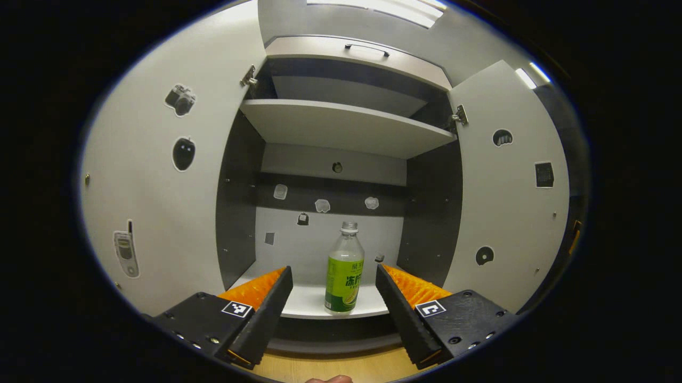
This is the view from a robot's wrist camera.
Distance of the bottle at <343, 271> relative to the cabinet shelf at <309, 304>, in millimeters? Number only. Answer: 144
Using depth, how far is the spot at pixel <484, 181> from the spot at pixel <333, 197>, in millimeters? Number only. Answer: 391
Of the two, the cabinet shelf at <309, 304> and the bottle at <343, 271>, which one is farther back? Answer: cabinet shelf
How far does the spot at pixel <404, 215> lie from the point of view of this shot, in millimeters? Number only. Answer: 533
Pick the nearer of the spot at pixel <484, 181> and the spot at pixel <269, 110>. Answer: spot at pixel <484, 181>
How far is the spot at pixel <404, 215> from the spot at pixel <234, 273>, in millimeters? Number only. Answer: 527
